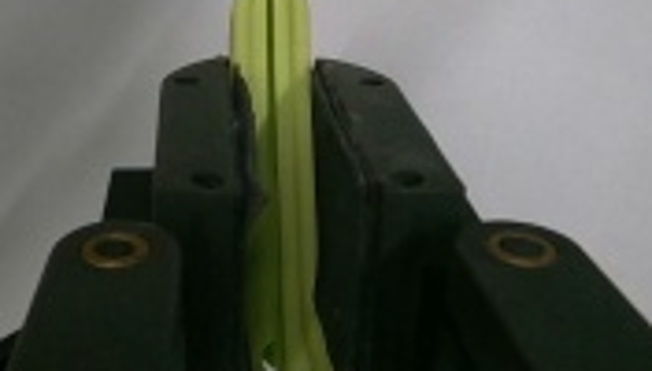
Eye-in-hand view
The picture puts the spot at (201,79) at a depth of 9.8 centimeters.
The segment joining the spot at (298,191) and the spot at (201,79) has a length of 1.9 centimeters.
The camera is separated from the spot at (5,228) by 13.4 centimeters.
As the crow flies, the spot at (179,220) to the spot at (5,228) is 6.9 centimeters.
